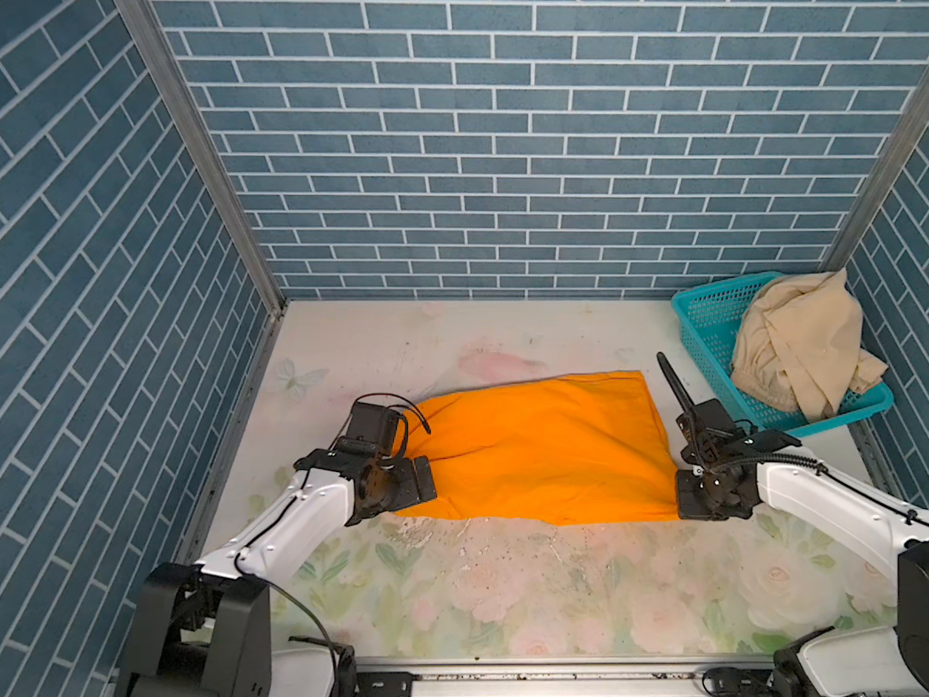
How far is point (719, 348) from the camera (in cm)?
116.9
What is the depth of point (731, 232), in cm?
115.2
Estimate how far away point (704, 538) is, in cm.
90.8
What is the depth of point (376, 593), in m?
0.85
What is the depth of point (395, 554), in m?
0.89
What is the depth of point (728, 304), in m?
1.16
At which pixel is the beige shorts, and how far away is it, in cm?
(799, 340), 102.3 cm
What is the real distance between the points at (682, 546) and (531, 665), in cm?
29.6
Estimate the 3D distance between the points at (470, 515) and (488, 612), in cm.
15.1
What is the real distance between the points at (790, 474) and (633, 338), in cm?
62.0
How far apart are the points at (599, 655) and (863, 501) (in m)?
0.45
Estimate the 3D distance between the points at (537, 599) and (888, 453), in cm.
70.6
